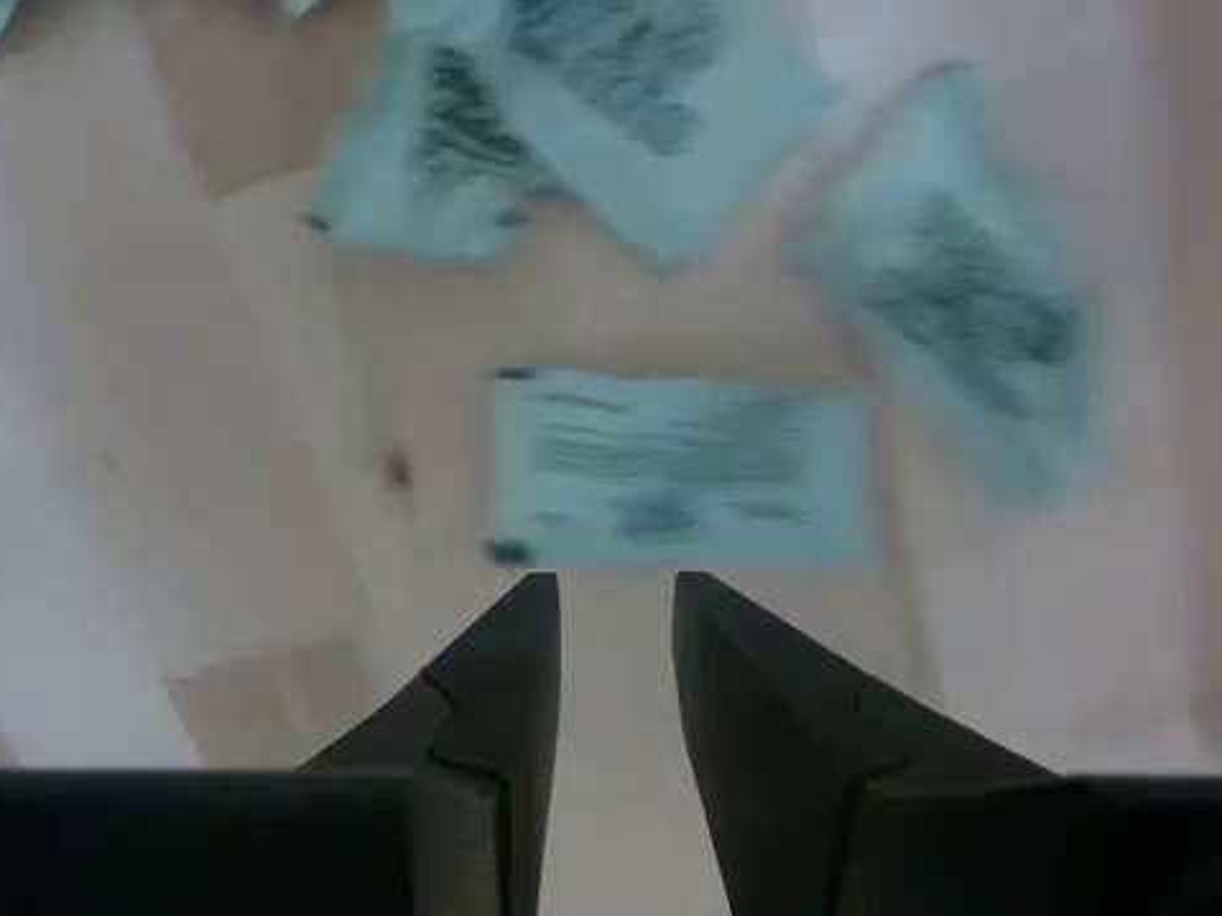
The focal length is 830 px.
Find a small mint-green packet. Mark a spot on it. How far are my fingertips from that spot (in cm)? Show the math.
Where the fingertips would meet: pixel (619, 604), depth ~ 10.9 cm
Small mint-green packet: pixel (664, 470), depth ~ 12.9 cm
Ahead = object depth - fingertip depth = 12.9 - 10.9 = 2.0 cm
Right of the fingertips ~ 0.9 cm
Down from the fingertips ~ -1.7 cm
Distance = sqrt(ahead**2 + right**2 + down**2) = sqrt(2.0**2 + 0.9**2 + (-1.7)**2) = 2.8 cm
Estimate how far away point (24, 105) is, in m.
0.118
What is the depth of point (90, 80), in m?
0.116
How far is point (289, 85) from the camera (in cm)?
11.5
